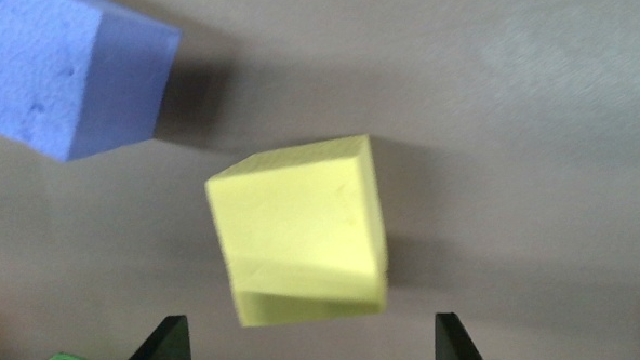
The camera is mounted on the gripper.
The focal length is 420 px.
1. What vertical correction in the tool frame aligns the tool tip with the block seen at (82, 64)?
Jog 0.099 meters up.
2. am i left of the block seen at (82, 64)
no
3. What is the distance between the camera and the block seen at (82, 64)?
Maybe 0.153 meters.
